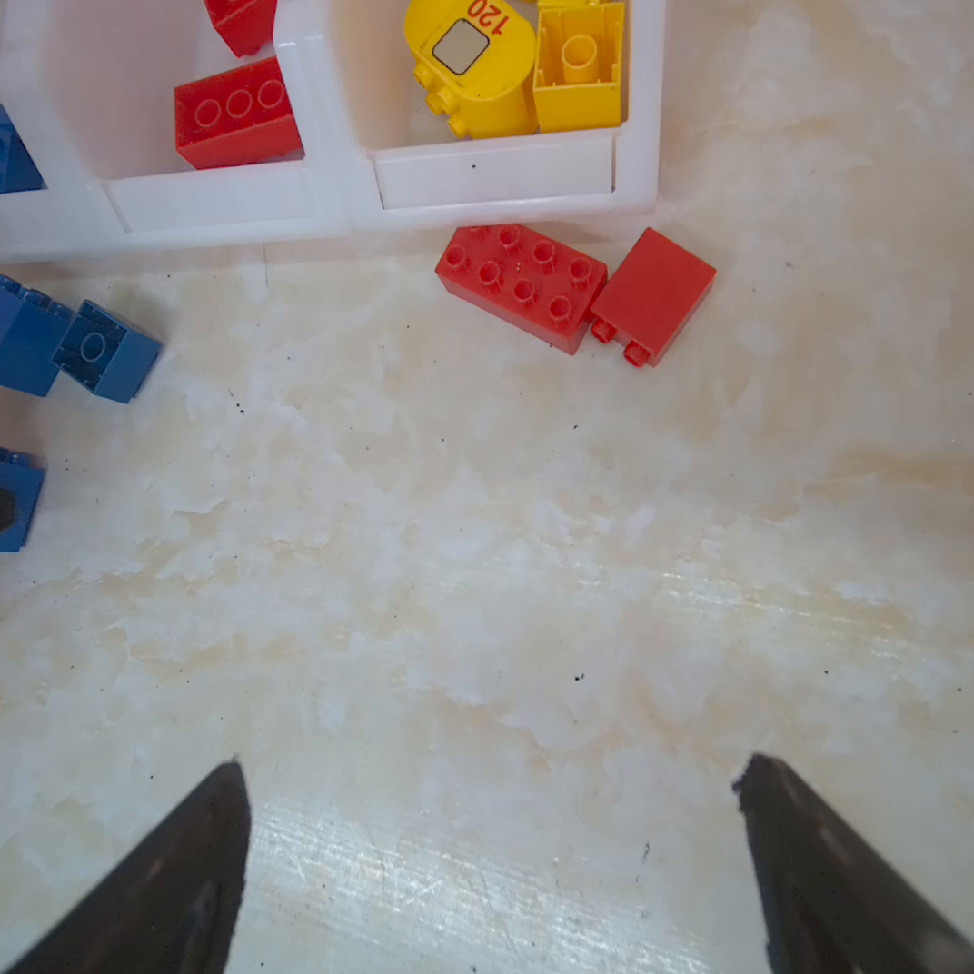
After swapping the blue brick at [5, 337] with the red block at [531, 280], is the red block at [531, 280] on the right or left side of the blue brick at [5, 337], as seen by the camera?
left
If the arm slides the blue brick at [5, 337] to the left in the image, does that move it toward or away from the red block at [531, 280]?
away from
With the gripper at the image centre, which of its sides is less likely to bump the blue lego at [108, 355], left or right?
right
